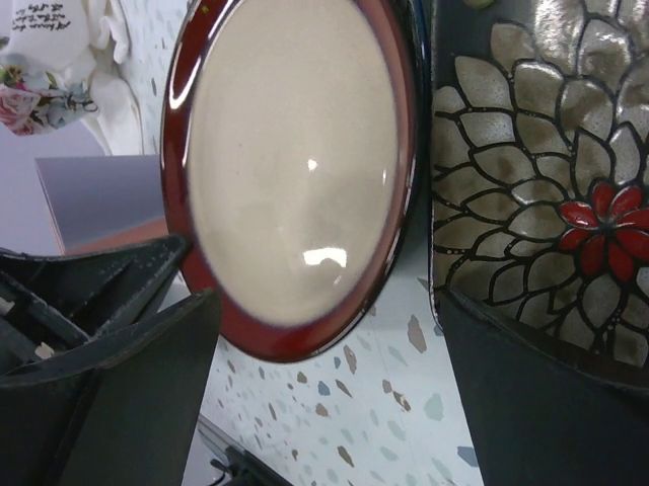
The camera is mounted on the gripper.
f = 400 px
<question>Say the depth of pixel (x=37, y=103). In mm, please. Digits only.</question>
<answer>480</answer>
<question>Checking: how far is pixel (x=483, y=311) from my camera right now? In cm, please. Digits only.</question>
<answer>11.6</answer>
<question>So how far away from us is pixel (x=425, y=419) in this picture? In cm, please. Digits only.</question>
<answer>22.3</answer>
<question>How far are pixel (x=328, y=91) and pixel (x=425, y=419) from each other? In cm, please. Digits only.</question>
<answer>18.0</answer>
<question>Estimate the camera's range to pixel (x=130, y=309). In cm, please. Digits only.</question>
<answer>23.9</answer>
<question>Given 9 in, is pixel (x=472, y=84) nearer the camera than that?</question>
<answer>yep</answer>
